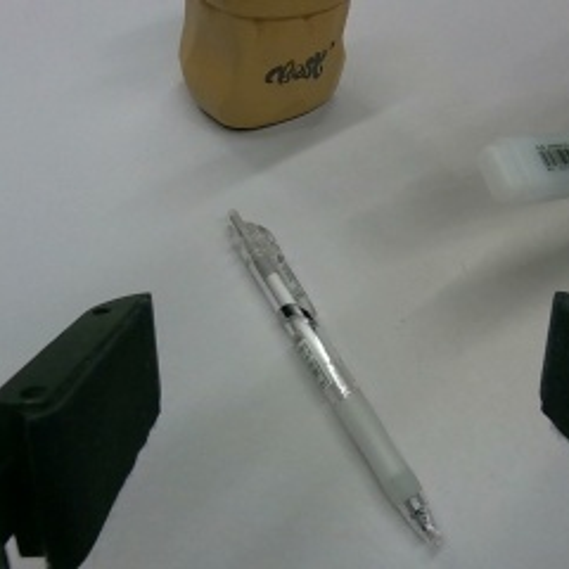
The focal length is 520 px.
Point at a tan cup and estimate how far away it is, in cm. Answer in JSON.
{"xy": [264, 50], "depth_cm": 22.4}
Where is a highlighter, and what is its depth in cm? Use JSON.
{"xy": [567, 164], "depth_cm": 18.0}
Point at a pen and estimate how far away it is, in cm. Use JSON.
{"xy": [257, 243], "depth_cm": 21.4}
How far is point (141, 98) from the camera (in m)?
0.268
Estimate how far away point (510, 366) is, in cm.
20.4
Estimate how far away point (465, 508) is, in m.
0.172
